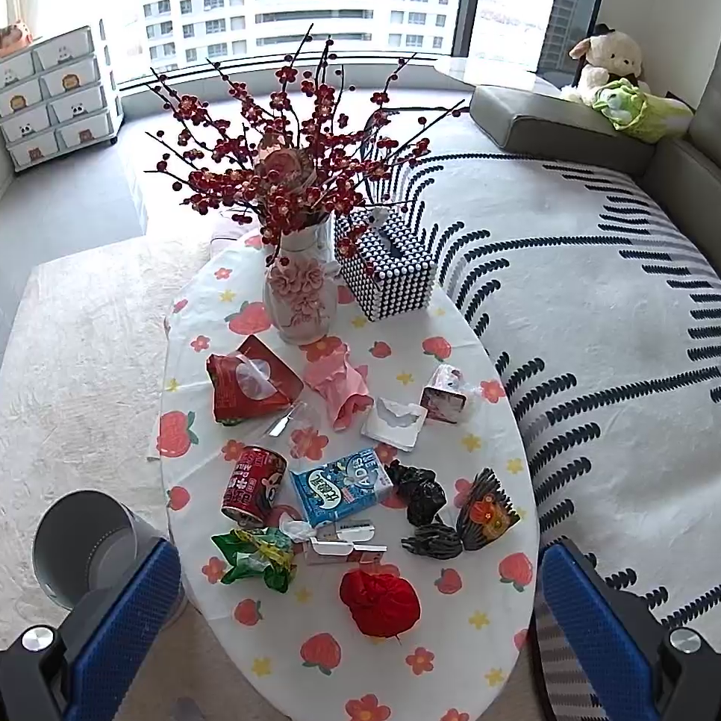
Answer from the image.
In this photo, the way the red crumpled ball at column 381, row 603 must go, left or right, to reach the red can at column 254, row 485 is left.
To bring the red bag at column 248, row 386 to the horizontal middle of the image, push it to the right.
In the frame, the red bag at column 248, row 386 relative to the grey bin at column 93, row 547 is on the right.
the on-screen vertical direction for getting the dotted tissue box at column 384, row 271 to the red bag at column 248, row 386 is down
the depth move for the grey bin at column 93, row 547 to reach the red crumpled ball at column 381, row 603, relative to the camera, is closer
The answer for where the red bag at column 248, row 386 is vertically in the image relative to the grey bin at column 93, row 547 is up.
